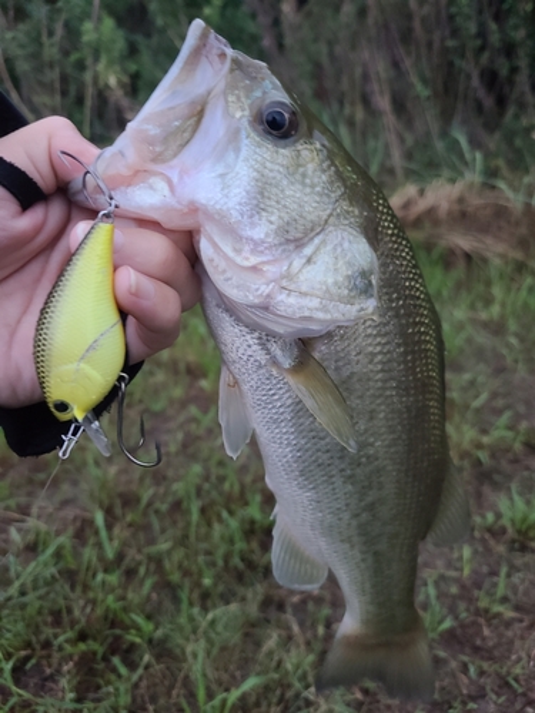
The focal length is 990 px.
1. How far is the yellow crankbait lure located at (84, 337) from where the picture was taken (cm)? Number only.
30.4
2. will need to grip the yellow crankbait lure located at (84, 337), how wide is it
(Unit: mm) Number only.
27
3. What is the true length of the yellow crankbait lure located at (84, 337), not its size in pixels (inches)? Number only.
3.5
